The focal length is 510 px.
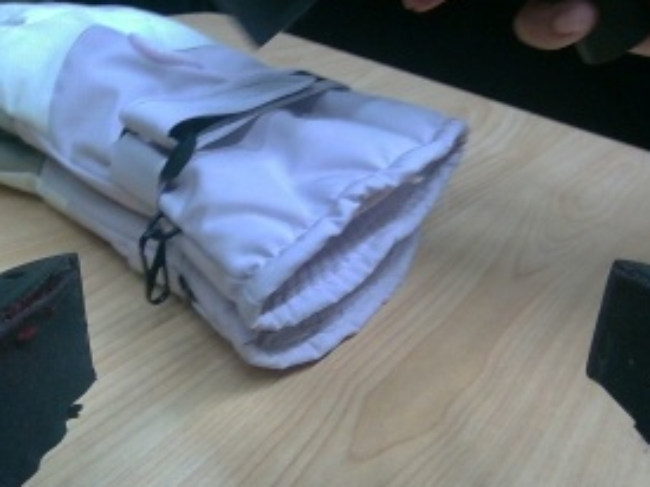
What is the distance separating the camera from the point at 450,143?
0.172 meters

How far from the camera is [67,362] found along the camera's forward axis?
76 mm

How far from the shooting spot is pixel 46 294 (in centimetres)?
7.1

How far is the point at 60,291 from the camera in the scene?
0.074m

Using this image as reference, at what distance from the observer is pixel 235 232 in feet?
0.448

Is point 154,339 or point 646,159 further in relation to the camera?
point 646,159

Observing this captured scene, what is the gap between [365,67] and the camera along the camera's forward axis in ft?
1.638

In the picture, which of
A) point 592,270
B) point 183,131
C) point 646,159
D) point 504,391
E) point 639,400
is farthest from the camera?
point 646,159

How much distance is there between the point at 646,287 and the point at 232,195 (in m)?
0.098

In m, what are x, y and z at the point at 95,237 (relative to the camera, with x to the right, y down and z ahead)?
(-0.098, -0.003, 0.213)

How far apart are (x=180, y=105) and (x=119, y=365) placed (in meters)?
0.085

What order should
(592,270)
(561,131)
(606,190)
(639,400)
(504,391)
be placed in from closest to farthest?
(639,400) < (504,391) < (592,270) < (606,190) < (561,131)

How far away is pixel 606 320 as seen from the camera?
0.090 meters

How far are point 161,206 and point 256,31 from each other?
6.0 cm

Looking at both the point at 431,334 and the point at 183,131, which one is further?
the point at 431,334

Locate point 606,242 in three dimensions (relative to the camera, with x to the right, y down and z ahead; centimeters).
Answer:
(14.4, 0.0, 27.3)

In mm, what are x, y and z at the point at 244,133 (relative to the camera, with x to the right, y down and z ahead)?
(-26, -34, 161)

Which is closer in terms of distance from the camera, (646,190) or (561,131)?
(646,190)

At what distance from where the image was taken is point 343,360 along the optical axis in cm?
17.7

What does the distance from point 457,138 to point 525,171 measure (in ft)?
0.579

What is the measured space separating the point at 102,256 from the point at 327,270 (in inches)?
3.96

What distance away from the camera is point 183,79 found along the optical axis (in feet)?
0.602

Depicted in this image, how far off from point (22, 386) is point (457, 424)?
5.18 inches
